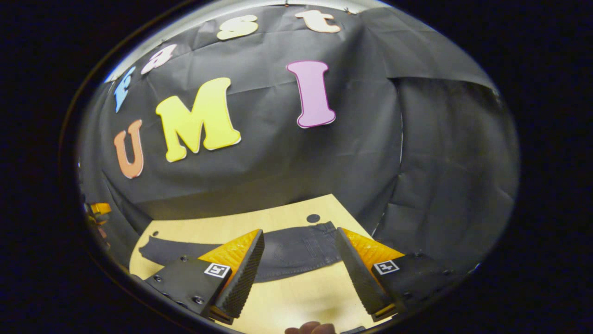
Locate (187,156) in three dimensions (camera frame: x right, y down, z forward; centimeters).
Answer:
(-40.9, -6.0, 44.3)

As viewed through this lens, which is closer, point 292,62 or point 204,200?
point 292,62

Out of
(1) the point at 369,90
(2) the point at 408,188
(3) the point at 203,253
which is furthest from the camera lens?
(2) the point at 408,188

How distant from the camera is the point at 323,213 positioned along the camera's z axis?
1.891 ft

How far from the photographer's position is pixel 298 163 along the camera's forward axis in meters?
0.571

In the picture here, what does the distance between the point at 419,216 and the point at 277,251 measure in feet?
2.677

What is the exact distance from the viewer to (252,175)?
1.782 ft

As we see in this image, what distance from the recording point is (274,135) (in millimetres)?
488

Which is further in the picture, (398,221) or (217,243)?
(398,221)

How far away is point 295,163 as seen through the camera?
1.860 feet

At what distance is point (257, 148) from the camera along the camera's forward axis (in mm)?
494

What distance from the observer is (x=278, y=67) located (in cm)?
40.3

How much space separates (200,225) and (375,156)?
90.9 cm

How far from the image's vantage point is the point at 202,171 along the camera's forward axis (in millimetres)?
475

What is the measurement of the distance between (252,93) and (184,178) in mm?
446

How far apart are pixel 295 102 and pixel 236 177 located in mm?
376

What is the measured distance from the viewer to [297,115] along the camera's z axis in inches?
19.08

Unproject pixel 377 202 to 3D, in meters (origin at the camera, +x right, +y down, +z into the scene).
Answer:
(0.461, 0.211, 0.752)

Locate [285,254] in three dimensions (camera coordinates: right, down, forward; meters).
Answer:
(-0.037, 0.295, 0.391)

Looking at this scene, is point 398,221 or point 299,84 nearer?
point 299,84

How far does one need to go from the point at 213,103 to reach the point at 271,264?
0.616 m

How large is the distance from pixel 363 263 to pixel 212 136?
1.784ft

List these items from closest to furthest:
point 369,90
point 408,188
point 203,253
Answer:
point 203,253
point 369,90
point 408,188
